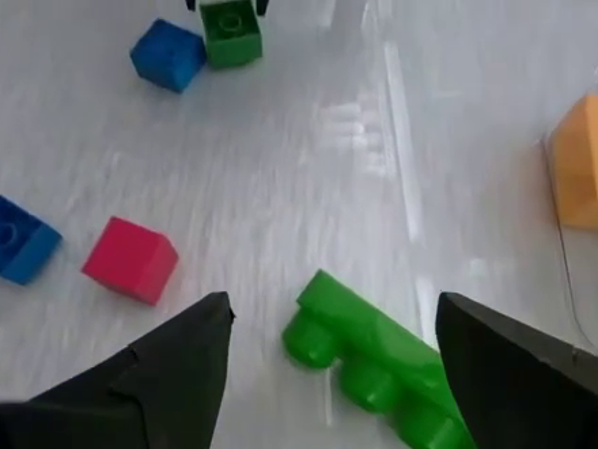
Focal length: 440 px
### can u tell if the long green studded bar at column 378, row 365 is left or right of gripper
right

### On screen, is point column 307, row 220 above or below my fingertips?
above

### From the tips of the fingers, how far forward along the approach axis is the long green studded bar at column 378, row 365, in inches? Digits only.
2.5

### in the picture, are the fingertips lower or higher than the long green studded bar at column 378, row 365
higher

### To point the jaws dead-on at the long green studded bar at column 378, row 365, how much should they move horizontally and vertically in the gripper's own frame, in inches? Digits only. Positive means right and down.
1.1, 2.4

